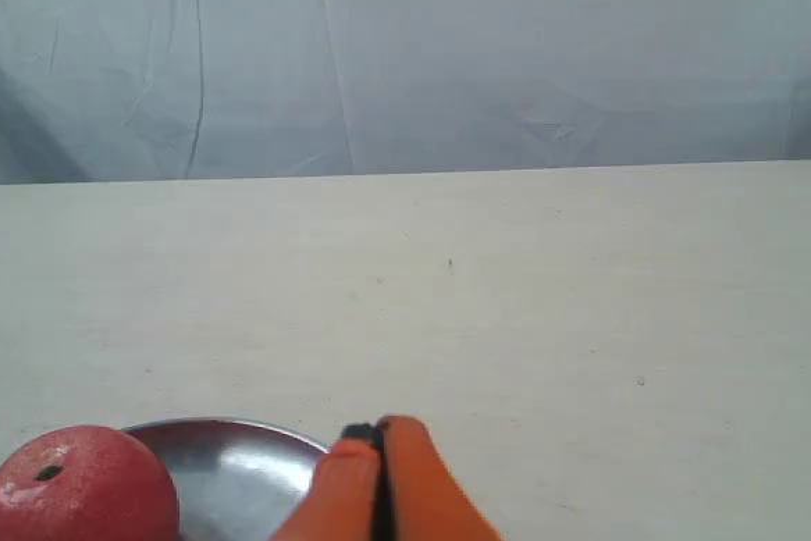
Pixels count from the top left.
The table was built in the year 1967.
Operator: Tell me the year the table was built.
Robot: The table was built in 1967.
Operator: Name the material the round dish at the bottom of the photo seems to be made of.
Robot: Shiny metal
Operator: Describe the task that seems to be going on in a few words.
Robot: Moving fruit into or out of a dish
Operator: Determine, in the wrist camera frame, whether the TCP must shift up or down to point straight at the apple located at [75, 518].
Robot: down
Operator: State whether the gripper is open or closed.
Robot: Closed
